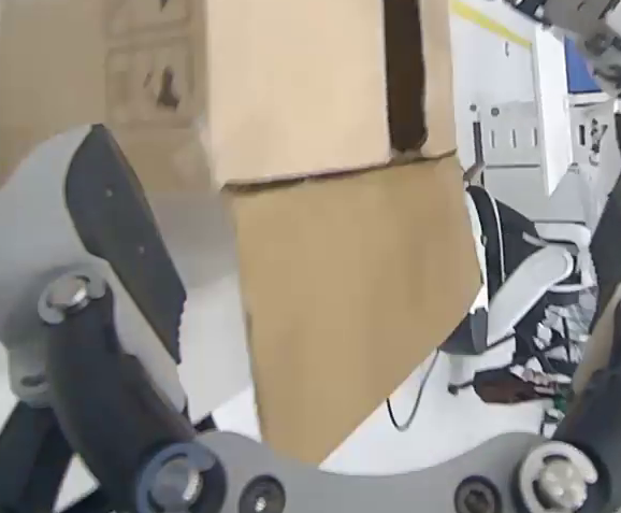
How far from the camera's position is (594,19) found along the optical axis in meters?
0.305

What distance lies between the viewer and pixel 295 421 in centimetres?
23.6

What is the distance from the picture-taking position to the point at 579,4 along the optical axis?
311 millimetres

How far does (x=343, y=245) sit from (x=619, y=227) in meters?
0.181

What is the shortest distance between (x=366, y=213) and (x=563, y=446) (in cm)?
23.6

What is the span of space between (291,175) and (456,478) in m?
0.178

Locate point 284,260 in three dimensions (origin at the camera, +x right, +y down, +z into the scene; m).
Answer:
(-0.011, 0.001, 0.231)

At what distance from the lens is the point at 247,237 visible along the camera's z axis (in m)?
0.211

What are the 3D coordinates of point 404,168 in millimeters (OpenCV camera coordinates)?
(66, -61, 353)

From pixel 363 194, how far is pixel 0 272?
22.4 centimetres

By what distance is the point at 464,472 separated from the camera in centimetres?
6.8

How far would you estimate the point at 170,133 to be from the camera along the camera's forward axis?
0.203 metres

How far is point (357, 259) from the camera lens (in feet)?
0.933

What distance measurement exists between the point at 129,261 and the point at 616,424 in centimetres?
8.4

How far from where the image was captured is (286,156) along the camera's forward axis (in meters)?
0.224

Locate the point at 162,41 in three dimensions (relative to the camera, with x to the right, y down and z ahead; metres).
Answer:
(-0.060, -0.084, 0.198)

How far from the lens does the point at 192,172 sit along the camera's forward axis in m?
0.200
